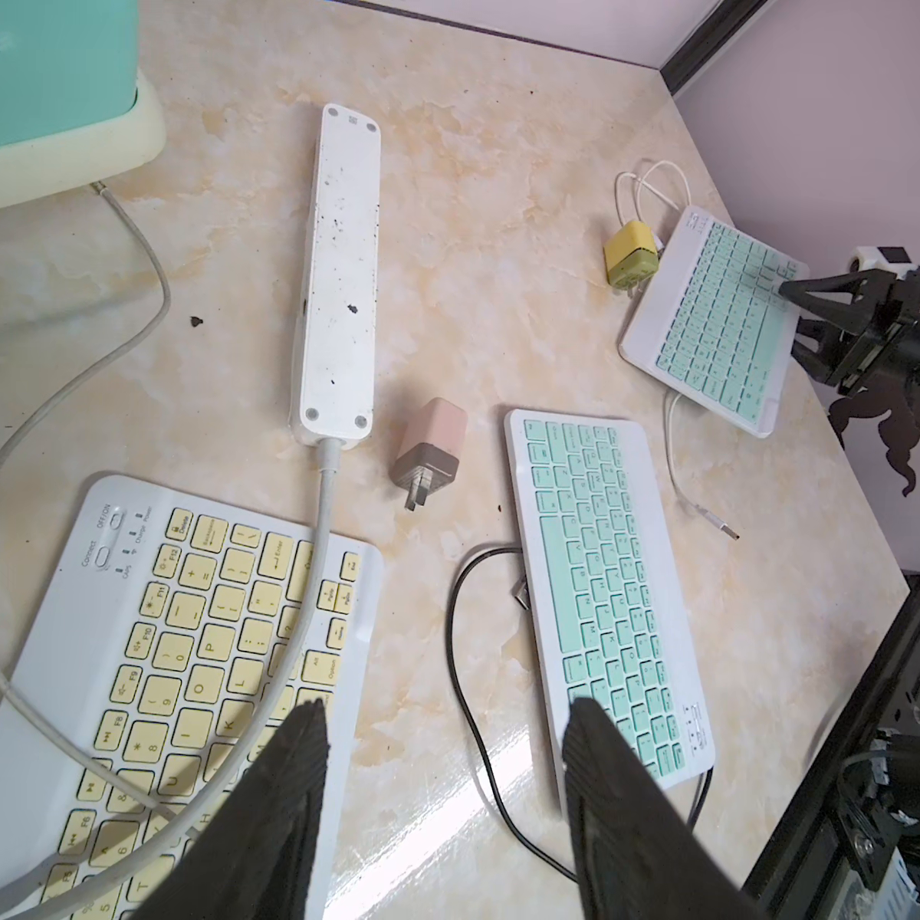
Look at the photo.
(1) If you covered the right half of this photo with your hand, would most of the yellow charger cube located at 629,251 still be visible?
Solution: no
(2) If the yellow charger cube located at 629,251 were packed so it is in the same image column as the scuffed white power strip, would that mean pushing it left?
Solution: yes
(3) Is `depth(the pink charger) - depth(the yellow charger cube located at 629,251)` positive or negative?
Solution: negative
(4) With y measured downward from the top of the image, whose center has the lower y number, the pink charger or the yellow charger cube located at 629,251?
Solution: the yellow charger cube
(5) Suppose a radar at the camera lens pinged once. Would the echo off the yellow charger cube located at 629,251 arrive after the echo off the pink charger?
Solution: yes
